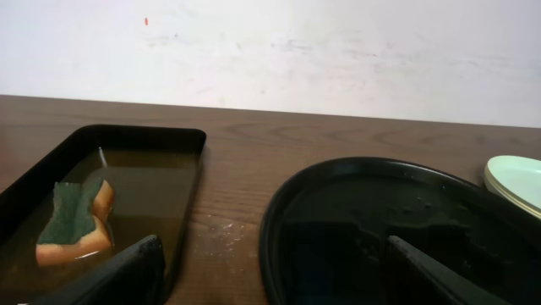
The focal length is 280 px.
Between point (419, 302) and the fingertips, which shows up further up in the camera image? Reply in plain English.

In the camera image, the fingertips appear further up.

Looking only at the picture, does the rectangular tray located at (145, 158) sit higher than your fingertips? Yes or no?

Yes.

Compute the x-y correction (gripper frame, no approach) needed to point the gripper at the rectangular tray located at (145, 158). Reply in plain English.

The alignment correction needed for the rectangular tray located at (145, 158) in the gripper's own frame is 192 millimeters left and 117 millimeters down.

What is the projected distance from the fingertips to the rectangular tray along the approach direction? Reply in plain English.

Along the tool axis, the rectangular tray sits beyond the tool tip by 297 millimeters.

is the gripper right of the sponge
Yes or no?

Yes.

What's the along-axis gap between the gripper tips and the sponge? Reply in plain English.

The sponge lies ahead of the gripper tips, along the gripper axis, by 122 millimeters.

